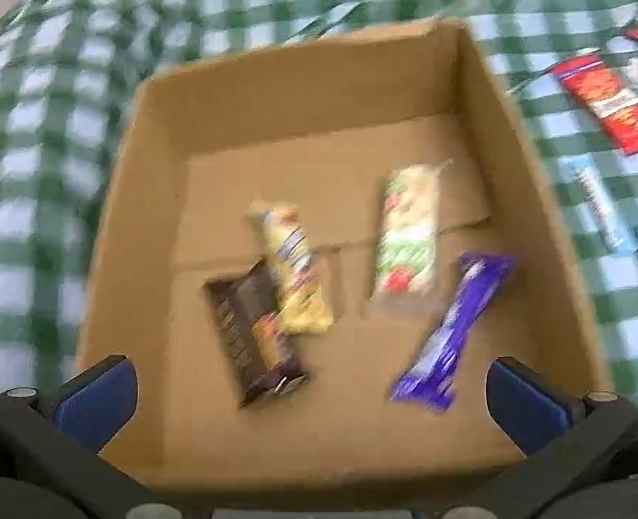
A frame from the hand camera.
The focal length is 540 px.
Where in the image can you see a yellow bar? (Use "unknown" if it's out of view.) (291,275)
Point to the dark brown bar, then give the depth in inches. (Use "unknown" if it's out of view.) (254,334), 14.4 inches
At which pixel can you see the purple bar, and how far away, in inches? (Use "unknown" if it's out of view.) (453,330), 12.9 inches
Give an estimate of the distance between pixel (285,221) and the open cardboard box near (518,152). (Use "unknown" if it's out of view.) About 7.0 inches
